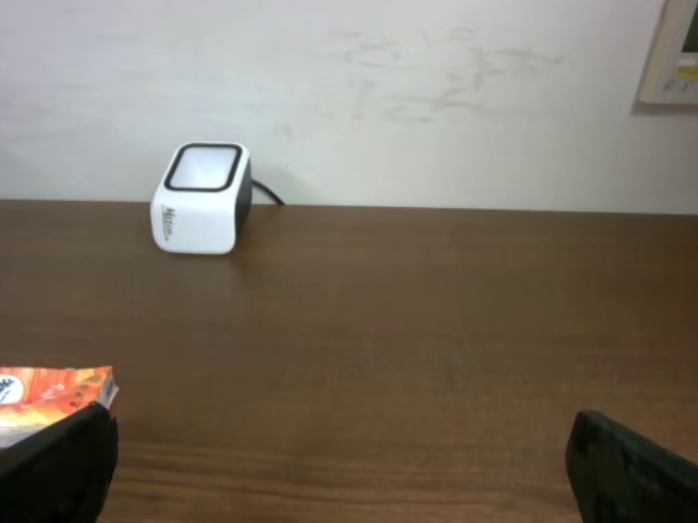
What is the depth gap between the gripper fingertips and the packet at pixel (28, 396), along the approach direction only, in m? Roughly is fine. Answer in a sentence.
The gripper's remaining advance to be level with the packet at pixel (28, 396) is 0.16 m.

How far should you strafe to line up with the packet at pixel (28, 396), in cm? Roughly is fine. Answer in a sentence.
To line the gripper up with the packet at pixel (28, 396), it needs to move 19 cm to the left.

